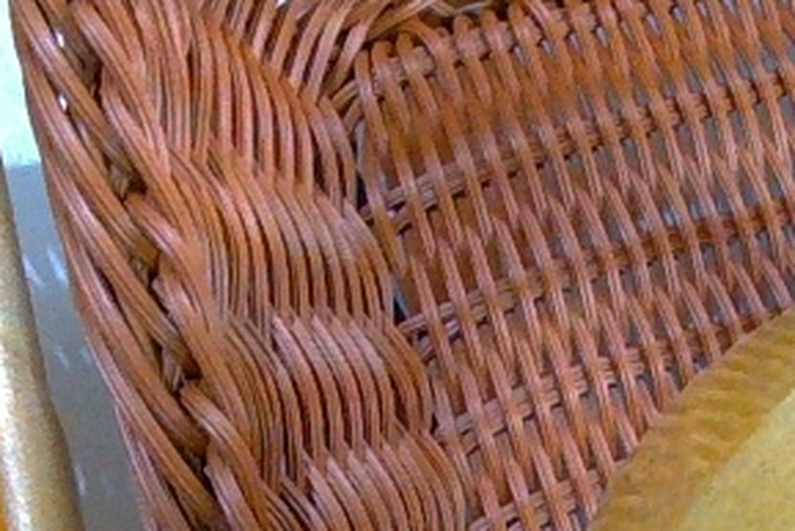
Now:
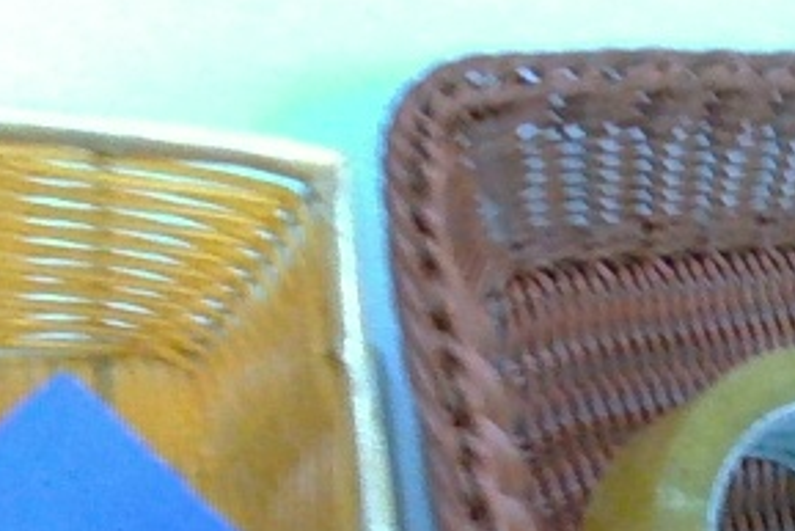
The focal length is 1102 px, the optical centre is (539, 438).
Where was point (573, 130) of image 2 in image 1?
out of view
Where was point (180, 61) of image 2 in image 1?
out of view
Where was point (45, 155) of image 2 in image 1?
out of view
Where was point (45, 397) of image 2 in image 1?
out of view
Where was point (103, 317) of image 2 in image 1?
out of view
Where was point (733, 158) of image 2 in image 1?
out of view
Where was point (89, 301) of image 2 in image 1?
out of view
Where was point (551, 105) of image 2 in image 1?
out of view
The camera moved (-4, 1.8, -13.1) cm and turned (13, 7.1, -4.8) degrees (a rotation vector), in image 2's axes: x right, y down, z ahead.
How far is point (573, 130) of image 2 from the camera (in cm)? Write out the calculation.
In image 1: out of view, so can't triangulate
Estimated depth ≈ 30.2 cm
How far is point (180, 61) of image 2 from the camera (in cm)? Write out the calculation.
In image 1: out of view, so can't triangulate
Estimated depth ≈ 32.7 cm
